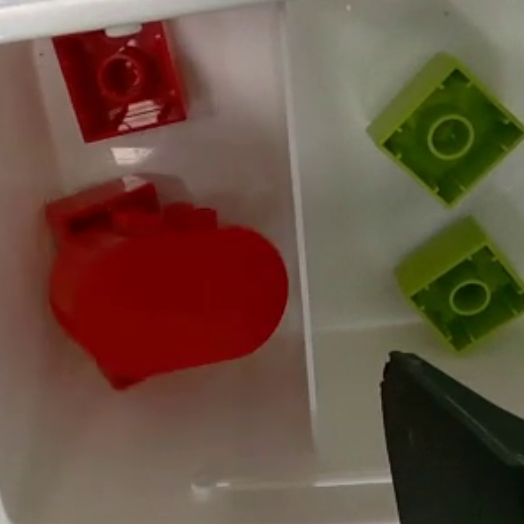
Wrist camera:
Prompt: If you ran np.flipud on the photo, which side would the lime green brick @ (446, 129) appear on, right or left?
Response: right

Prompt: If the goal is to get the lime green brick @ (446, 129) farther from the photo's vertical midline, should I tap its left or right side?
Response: left

